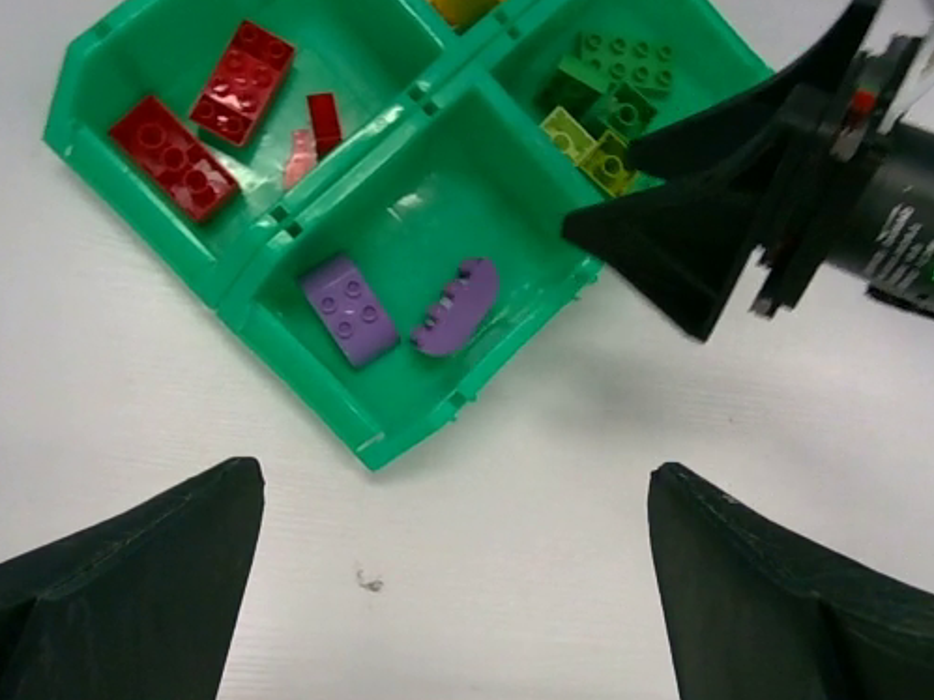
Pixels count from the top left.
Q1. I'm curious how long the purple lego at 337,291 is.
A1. 57 mm.

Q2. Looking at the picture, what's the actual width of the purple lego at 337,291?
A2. 32 mm.

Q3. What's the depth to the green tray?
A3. 431 mm.

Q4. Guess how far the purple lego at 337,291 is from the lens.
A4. 399 mm.

